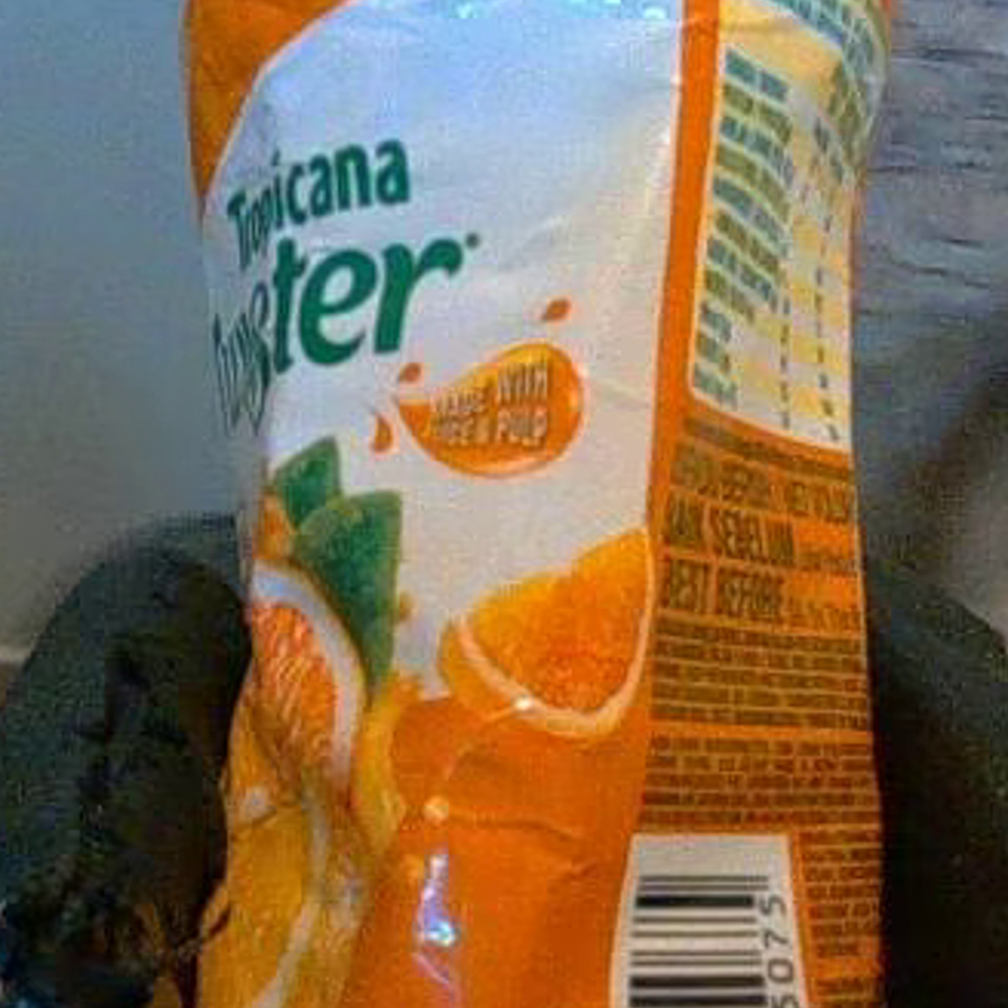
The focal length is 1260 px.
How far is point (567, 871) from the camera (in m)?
0.06
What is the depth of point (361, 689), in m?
0.07
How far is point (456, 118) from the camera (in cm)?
7.0
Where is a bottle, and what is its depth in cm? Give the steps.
Location: (539, 32)
Edge pixels: (241, 510), (852, 510)
Span in the image = 852 - 241 = 611 px
Real span ≈ 3.7 cm
Distance = focal length × real span / span in the image = 1260 × 3.7 / 611 = 7.6 cm
